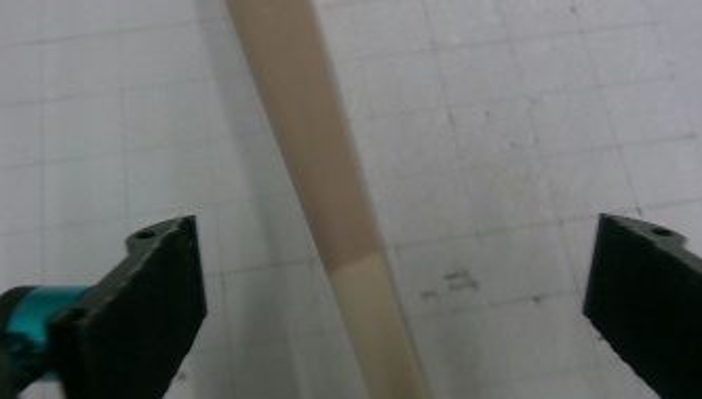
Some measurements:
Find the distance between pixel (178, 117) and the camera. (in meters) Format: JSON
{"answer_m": 0.134}
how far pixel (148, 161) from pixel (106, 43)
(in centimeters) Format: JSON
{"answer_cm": 4.2}
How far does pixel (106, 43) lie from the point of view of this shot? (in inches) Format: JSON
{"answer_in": 5.5}
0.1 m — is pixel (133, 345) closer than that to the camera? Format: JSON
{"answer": true}
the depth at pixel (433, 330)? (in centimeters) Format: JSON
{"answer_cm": 11.8}
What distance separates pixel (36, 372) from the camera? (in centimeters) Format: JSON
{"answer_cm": 6.2}
